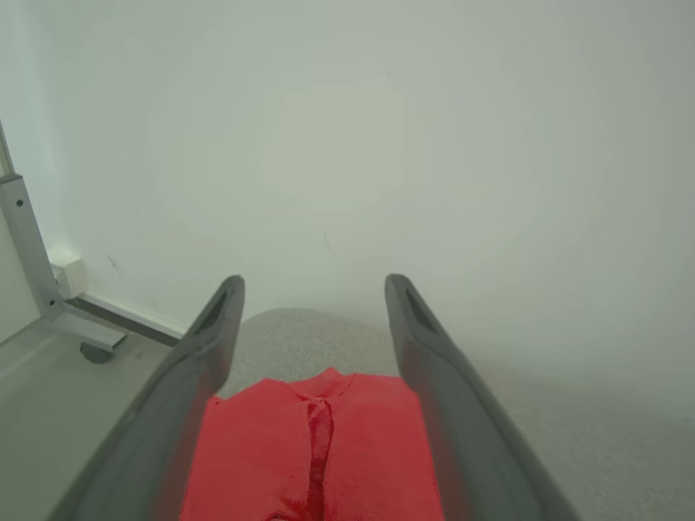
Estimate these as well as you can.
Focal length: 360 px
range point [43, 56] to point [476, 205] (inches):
28.8
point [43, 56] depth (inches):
21.1
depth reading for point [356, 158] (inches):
18.8
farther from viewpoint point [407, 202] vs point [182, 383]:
point [407, 202]
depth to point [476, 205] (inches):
18.2
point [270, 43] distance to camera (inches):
17.9
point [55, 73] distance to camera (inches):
21.3
